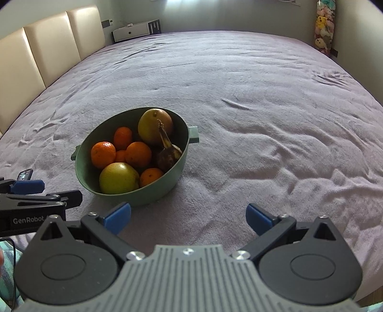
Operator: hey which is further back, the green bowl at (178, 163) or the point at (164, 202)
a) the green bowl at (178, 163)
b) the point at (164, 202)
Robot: b)
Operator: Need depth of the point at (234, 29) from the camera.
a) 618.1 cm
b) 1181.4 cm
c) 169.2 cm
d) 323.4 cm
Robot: c)
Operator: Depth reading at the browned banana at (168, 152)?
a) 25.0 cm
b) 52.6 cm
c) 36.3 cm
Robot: a)
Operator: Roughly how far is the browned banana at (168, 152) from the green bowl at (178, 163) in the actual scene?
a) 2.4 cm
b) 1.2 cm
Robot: a)
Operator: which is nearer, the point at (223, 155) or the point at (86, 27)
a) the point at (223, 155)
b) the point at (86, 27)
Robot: a)
